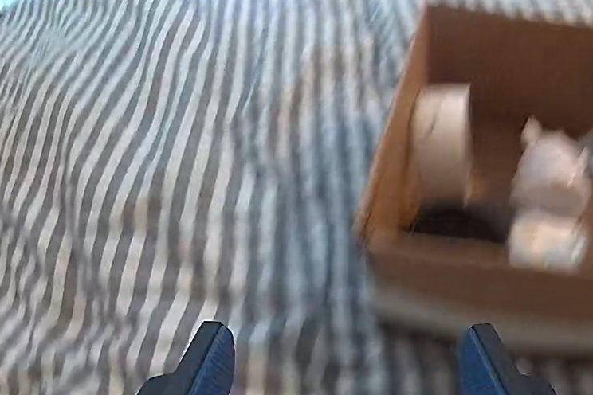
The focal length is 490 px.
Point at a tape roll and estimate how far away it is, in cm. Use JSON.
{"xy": [439, 140], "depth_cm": 27.1}
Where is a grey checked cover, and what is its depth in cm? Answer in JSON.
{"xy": [85, 181], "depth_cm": 32.9}
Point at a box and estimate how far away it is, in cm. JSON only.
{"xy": [564, 300], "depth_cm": 19.3}
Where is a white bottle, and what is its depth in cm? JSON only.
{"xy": [547, 173], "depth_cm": 28.6}
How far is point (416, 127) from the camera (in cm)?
27.5
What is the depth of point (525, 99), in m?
0.34
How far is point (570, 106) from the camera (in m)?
0.33
